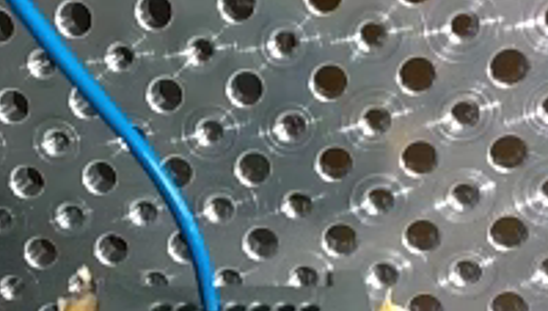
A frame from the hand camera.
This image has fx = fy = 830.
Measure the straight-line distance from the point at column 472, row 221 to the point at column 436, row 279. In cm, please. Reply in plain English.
About 1.7 centimetres apart.
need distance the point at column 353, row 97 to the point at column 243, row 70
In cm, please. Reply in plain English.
2.7 centimetres or so.
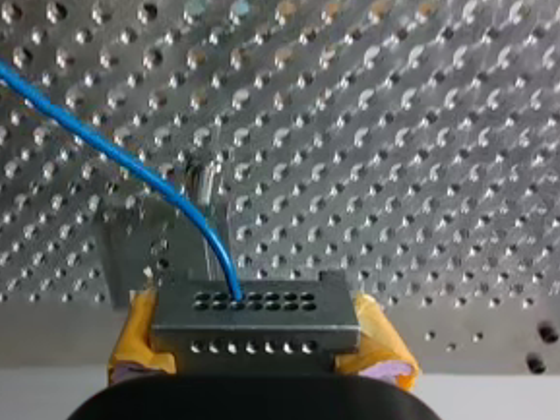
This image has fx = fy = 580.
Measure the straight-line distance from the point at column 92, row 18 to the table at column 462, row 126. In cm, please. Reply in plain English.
About 18.0 centimetres apart.
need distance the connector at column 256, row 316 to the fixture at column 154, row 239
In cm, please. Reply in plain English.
21.1 centimetres or so.
